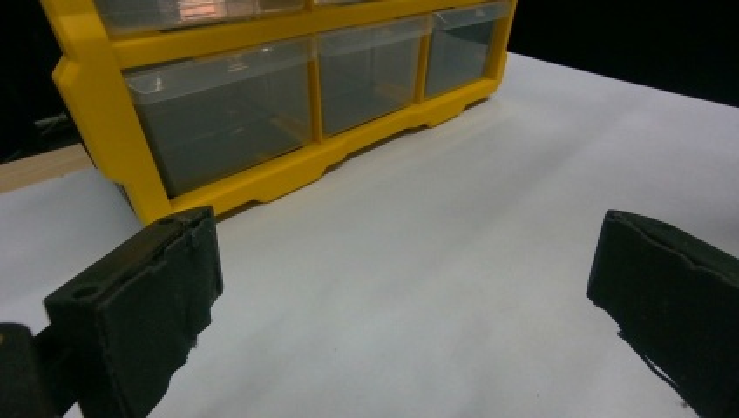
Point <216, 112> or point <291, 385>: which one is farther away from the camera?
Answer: point <216, 112>
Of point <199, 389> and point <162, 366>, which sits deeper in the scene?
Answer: point <199, 389>
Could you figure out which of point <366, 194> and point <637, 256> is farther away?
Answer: point <366, 194>
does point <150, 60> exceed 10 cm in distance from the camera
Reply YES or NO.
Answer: YES
